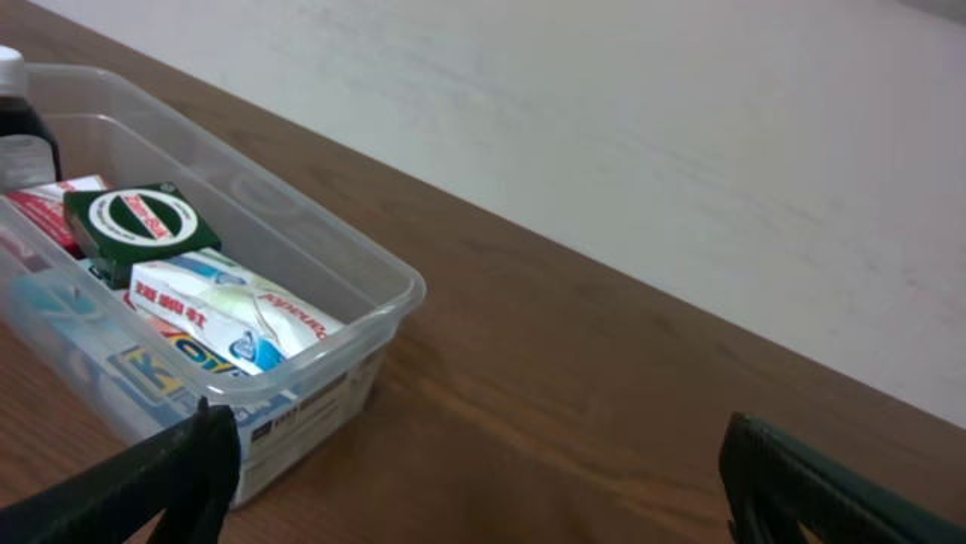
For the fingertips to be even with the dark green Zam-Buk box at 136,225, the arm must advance 8 inches.
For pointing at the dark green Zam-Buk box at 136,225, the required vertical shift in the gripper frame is down.
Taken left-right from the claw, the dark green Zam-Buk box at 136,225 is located 8 inches to the left.
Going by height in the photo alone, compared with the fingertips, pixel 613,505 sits lower.
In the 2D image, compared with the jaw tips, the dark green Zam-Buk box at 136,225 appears higher.
